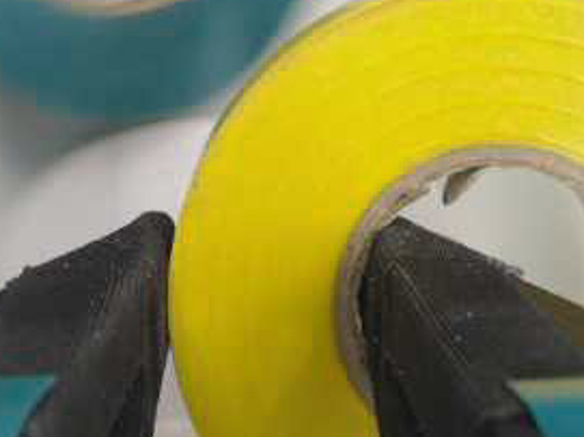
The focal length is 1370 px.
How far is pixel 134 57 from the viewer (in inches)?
8.37

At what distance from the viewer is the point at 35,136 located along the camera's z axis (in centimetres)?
23.8

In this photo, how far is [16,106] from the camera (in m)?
0.24

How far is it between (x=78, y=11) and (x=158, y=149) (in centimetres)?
2.6

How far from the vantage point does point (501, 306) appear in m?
0.11

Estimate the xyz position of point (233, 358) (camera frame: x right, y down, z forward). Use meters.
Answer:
(-0.006, 0.014, 0.137)

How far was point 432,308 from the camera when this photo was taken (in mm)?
109

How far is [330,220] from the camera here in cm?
13.5

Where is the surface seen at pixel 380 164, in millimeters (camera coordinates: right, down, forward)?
(9, -5, 134)

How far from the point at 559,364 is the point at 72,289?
50 millimetres

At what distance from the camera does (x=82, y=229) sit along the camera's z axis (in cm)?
22.0

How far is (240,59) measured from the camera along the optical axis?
0.714 ft

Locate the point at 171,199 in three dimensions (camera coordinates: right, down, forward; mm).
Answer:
(-19, -3, 219)

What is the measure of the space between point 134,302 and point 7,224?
0.09m

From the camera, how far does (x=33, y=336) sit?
116 millimetres
